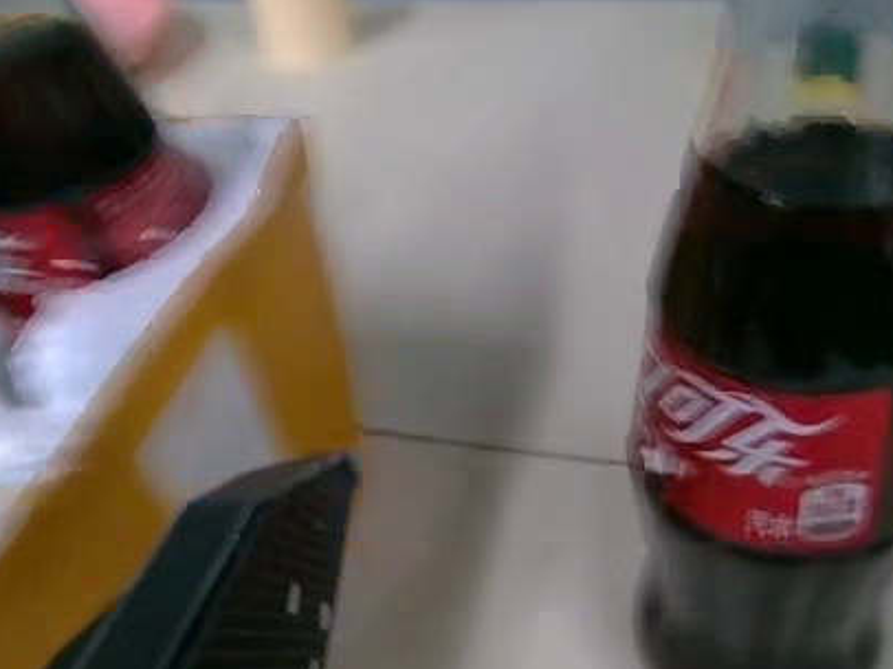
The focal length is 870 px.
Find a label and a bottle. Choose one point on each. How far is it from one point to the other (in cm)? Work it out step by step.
Label: pixel (770, 469), depth ≈ 15.1 cm
Bottle: pixel (790, 425), depth ≈ 14.4 cm
Difference across the image ≈ 0.8 cm
Depth difference = 15.1 - 14.4 = 0.7 cm
Straight-line distance = √(difference across the image² + depth difference²) = √(0.8² + 0.7²) = 1.1 cm
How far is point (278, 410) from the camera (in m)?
0.212
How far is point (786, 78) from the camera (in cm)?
13.0
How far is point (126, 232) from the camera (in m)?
0.184
